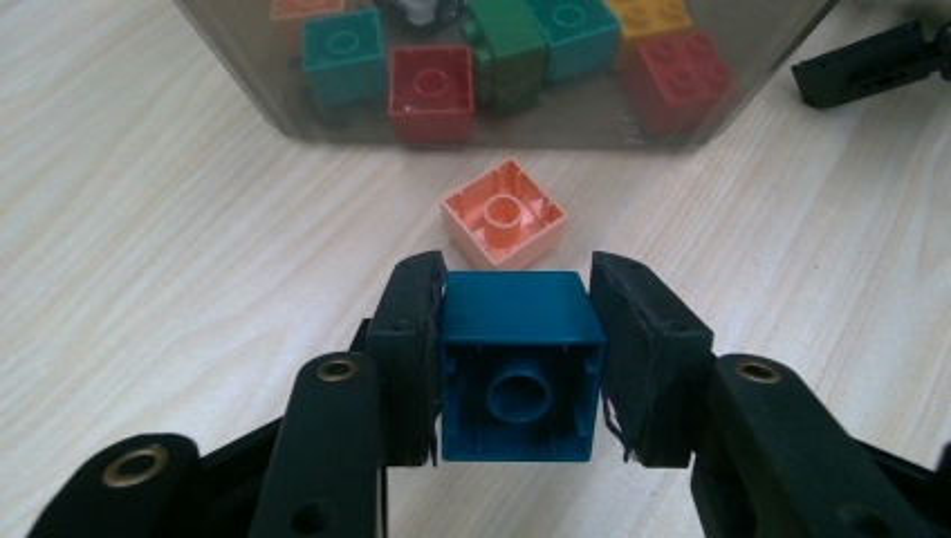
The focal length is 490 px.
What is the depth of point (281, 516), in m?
0.048
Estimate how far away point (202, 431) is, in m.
0.162
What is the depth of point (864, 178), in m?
0.196
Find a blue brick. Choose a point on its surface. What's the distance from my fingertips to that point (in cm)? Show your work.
Where the fingertips would meet: pixel (516, 301), depth ≈ 11.4 cm
Blue brick: pixel (523, 341), depth ≈ 9.1 cm
Ahead = object depth − fingertip depth = 9.1 − 11.4 = -2.3 cm
Right of the fingertips ≈ 0.0 cm
Down from the fingertips ≈ 0.6 cm
Total distance = √(ahead² + right² + down²) = √((-2.3)² + 0.0² + 0.6²) = 2.4 cm
